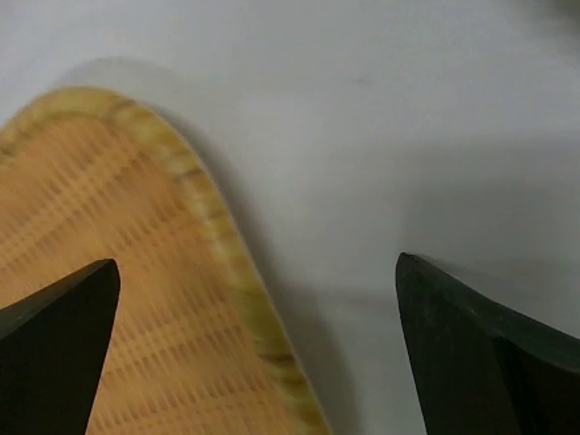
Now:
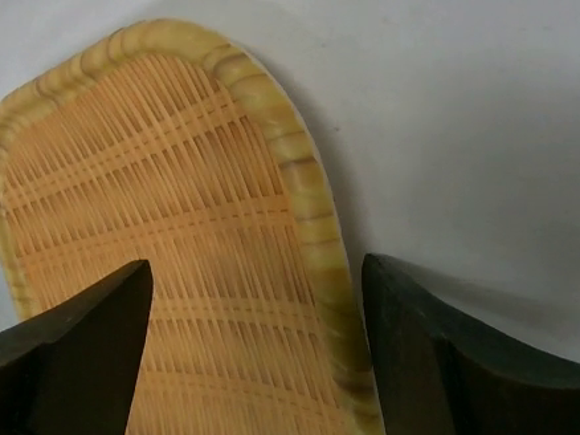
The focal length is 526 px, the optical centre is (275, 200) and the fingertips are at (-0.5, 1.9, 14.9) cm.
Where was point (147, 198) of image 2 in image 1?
[77, 254]
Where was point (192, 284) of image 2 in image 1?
[132, 326]
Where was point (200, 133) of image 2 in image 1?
[110, 179]
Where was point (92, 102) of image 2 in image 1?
[12, 178]
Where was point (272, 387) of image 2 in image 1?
[218, 397]
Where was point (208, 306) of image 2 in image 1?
[149, 341]
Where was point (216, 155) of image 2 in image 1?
[127, 195]
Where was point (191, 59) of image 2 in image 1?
[88, 114]
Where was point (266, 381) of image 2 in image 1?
[213, 393]
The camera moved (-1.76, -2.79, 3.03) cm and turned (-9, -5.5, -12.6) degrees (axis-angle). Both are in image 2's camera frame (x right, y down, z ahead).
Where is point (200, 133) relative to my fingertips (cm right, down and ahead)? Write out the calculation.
Same point in image 1: (110, 179)
Lens distortion: small
Corrected for the turn = (110, 179) rotated by (9, 5.5, 12.6) degrees = (178, 67)
Parallax in y = 67 - 133 = -66 px
Pixels from centre = 67 - 200 = -133 px
Depth = (focal length * move down - pixels from centre * move ahead) / parallax = (526 * (-2.79) - (-133) * 3.03) / (-66) = (-1467.54 - (-402.99)) / (-66) = -1064.55 / (-66) = 16.1 cm
Right of the camera = (x - centre x) * depth / focal length = (200 - 275) * 16.1 / 526 = -2.3 cm
Down from the camera = (y - centre y) * depth / focal length = (133 - 200) * 16.1 / 526 = -2.1 cm
Offset = (right, down, depth) - fingertips = (-2.3, -2.1, 16.1) - (-0.5, 1.9, 14.9) = (-1.8, -4.0, 1.2) cm
Between the fingers? no
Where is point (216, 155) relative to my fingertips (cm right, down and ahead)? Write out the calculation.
Same point in image 1: (127, 195)
Lens distortion: small
Corrected for the turn = (127, 195) rotated by (9, 5.5, 12.6) degrees = (191, 86)
Parallax in y = 86 - 155 = -69 px
Pixels from centre = 86 - 200 = -114 px
Depth = (focal length * move down - pixels from centre * move ahead) / parallax = (526 * (-2.79) - (-114) * 3.03) / (-69) = (-1467.54 - (-345.42)) / (-69) = -1122.12 / (-69) = 16.3 cm
Right of the camera = (x - centre x) * depth / focal length = (216 - 275) * 16.3 / 526 = -1.8 cm
Down from the camera = (y - centre y) * depth / focal length = (155 - 200) * 16.3 / 526 = -1.4 cm
Offset = (right, down, depth) - fingertips = (-1.8, -1.4, 16.3) - (-0.5, 1.9, 14.9) = (-1.3, -3.3, 1.4) cm
Between the fingers? no
